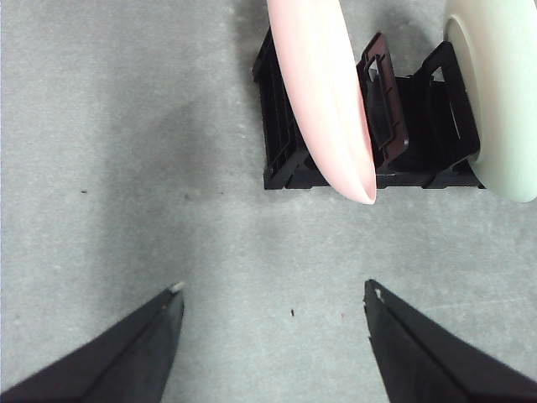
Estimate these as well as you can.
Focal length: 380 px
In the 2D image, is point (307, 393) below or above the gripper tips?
below
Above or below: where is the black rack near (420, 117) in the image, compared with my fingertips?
above
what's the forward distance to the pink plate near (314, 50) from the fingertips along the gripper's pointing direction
10.5 centimetres
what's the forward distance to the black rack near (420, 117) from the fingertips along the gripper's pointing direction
27.7 centimetres
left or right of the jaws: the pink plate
right
